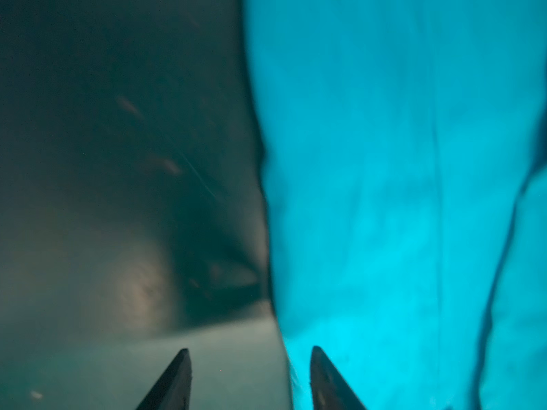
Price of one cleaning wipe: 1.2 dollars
(1) Estimate depth: the point at (375, 340). (Unit: cm) Just the number.
Solution: 14.1
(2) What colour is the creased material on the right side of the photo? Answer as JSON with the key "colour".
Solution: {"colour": "turquoise"}
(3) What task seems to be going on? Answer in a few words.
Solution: Handling fabric with a gripper
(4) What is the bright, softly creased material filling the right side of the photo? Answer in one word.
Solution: Fabric
(5) What's the depth of the spot at (424, 178) in this frame, in cm? Just the number.
Solution: 12.3
(6) Could you tell me how far apart the point at (292, 352) and the spot at (424, 178) really are, in cm? Just the number.
Solution: 11.1
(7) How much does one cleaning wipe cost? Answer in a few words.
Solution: 1.2 dollars
